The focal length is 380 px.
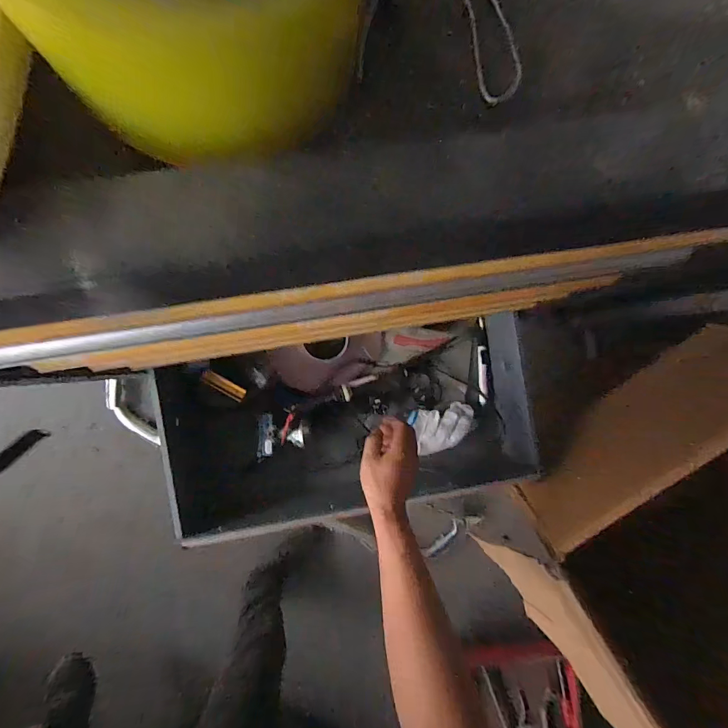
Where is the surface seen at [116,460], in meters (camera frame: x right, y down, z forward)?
(-0.857, 0.333, 1.315)

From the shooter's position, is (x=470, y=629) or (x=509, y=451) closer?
(x=509, y=451)

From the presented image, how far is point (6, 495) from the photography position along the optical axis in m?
1.111

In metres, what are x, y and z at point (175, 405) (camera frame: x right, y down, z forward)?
(-0.289, 0.063, 0.581)

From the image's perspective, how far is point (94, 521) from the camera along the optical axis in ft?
4.113

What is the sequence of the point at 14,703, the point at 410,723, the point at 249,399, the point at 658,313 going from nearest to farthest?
the point at 410,723, the point at 658,313, the point at 249,399, the point at 14,703

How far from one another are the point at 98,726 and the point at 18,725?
0.353m

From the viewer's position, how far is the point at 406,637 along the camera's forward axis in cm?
41.5

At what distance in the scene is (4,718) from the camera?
104.6cm

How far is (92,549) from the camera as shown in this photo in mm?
1240

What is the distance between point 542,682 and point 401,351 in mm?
1138

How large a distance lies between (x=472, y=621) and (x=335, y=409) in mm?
914

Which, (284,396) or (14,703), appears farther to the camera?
(14,703)

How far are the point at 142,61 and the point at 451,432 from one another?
2.134 feet

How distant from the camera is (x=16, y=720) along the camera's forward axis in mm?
1057

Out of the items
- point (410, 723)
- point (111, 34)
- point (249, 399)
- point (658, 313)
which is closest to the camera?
point (111, 34)

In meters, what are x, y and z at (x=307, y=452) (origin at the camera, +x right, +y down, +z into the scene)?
(-0.098, 0.153, 0.660)

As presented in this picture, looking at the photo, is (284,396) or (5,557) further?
(5,557)

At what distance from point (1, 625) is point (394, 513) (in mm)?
1361

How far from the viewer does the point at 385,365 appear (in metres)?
0.666

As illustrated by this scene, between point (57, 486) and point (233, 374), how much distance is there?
99.6 cm

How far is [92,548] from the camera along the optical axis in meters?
1.238

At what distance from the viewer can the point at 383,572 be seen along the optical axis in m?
0.452
